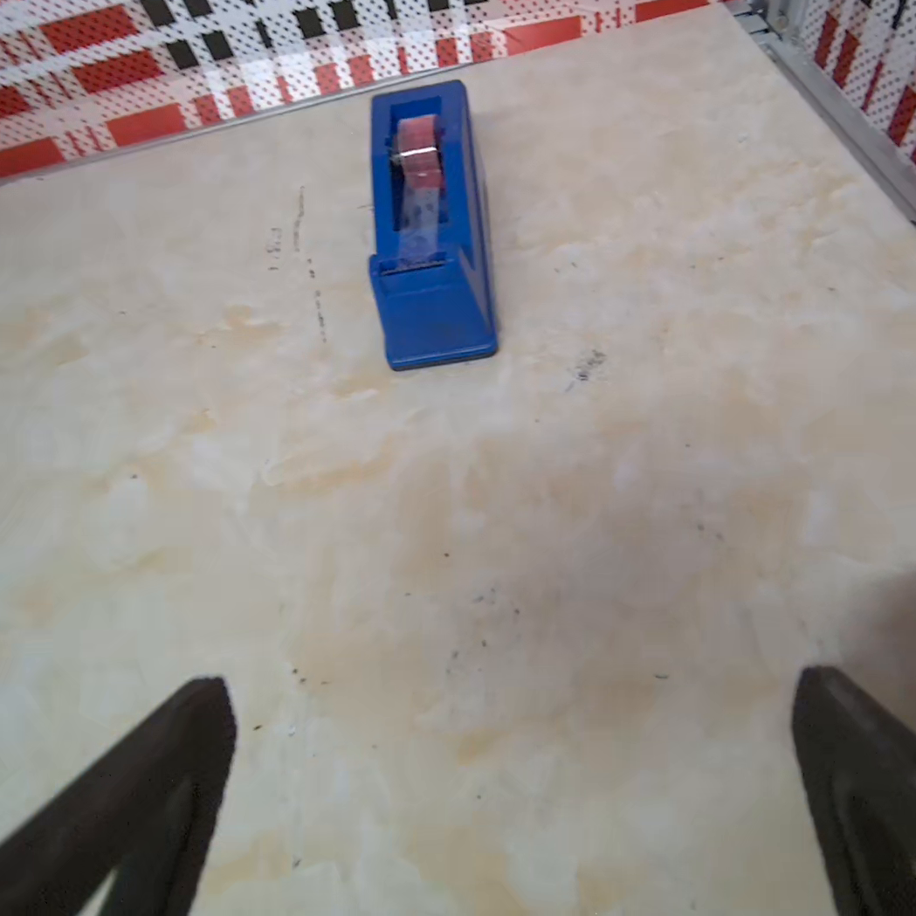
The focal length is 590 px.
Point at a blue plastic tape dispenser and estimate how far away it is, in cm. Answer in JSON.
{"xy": [433, 292], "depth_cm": 28.6}
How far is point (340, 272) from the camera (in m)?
0.381
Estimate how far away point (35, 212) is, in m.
0.466
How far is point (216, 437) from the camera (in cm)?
32.2
